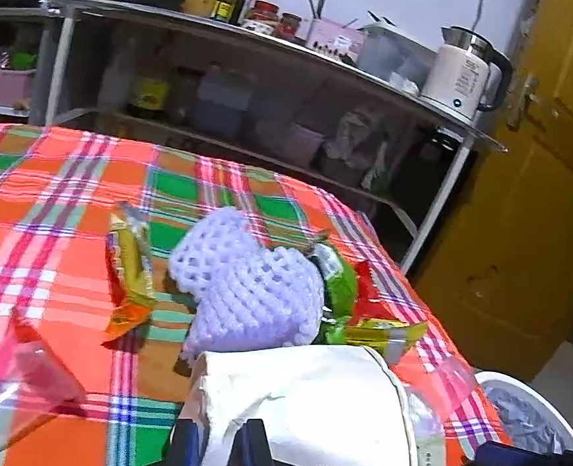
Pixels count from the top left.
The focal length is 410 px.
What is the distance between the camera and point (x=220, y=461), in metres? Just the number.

0.105

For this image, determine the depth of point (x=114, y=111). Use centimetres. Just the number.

113.1

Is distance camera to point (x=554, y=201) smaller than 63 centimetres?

No.

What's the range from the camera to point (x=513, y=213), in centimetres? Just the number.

113.8

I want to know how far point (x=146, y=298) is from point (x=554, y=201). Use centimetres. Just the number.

134.6

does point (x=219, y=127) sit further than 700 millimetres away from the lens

Yes.

